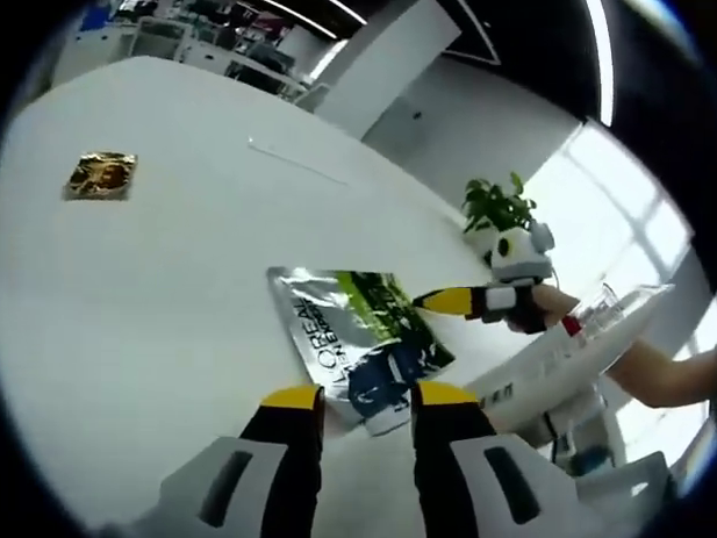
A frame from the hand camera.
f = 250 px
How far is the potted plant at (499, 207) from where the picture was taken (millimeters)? 779 mm.
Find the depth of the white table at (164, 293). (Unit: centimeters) 10.4 cm.
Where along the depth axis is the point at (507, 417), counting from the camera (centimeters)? 10.6 cm.
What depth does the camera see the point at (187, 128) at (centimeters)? 21.9 cm.
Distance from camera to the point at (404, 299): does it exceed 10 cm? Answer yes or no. Yes.
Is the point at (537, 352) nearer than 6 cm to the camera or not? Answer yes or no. No.
